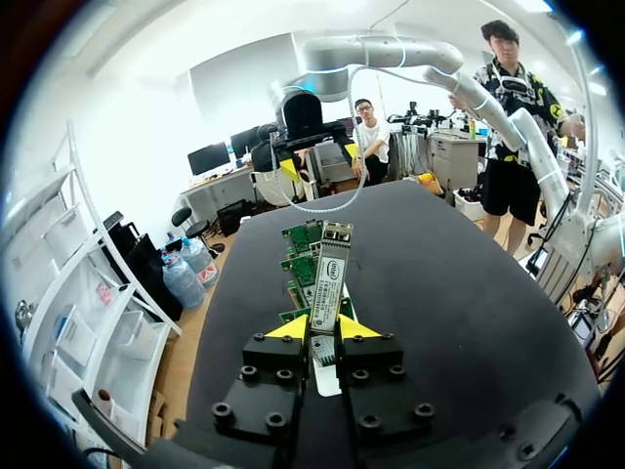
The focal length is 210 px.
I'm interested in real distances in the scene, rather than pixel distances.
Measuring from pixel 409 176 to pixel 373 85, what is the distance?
1.57 m

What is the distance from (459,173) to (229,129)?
3000 millimetres

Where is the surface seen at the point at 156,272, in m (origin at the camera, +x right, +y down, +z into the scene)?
(-1.343, 0.269, 1.256)

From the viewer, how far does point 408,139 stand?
2.17 metres

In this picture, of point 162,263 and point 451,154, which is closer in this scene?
point 162,263

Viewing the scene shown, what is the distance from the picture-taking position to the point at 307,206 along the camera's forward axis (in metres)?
0.73

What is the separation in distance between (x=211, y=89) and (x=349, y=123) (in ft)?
6.90

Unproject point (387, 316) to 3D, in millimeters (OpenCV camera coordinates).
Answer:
(105, 125, 305)

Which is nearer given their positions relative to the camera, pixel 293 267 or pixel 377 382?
pixel 377 382

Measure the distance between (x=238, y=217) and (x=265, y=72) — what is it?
2.11 metres

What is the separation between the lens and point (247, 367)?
0.213ft

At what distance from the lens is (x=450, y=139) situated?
150.5cm

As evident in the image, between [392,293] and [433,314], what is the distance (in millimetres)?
85

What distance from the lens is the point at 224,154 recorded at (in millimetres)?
2502

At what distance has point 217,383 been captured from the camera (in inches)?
9.52

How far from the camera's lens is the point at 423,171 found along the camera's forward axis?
2.10m

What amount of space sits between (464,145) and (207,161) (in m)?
3.16

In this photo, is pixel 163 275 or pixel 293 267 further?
pixel 163 275

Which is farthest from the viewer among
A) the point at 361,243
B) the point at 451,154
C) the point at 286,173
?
the point at 451,154

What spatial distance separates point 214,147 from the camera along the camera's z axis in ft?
7.91

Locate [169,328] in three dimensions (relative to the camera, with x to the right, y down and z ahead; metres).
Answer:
(-1.159, 0.682, 1.130)

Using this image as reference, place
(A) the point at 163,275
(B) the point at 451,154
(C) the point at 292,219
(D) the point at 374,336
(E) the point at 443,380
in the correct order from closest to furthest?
(D) the point at 374,336 → (E) the point at 443,380 → (C) the point at 292,219 → (A) the point at 163,275 → (B) the point at 451,154

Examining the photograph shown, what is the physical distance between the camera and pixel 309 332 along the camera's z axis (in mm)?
102
